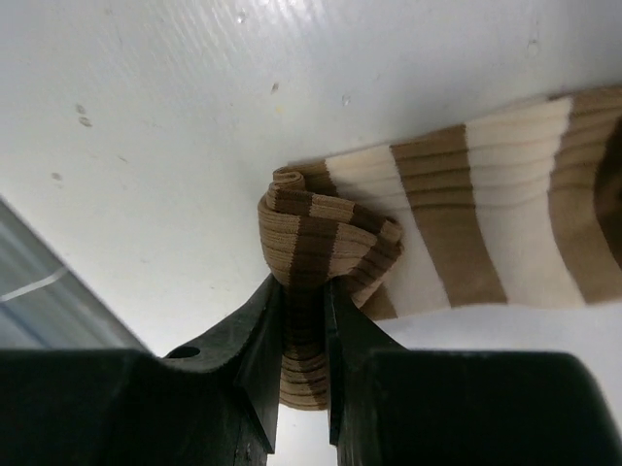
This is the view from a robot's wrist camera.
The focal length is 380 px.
[request] Is a white table visible? Write 1 for yes and 0 for no.
[reply] 1
[request] Quick one: depth of the spot at (x=49, y=166)?
[reply] Approximately 17.3 cm.
[request] How far does the camera sit from the spot at (x=228, y=294)?
[reply] Approximately 19.5 cm.
[request] Checking: how far is the brown sock at pixel (x=457, y=214) from my camera right now?
[reply] Approximately 13.3 cm.
